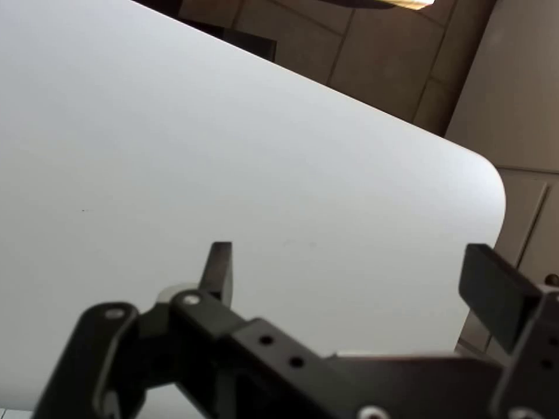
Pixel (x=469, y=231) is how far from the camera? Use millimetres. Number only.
561

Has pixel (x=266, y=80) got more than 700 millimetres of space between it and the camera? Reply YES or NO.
NO

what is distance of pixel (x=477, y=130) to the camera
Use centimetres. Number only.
120.3

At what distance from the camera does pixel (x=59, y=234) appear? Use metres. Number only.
0.395

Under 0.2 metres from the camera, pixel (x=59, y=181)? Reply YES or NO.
NO

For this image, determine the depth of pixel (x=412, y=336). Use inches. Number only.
22.3

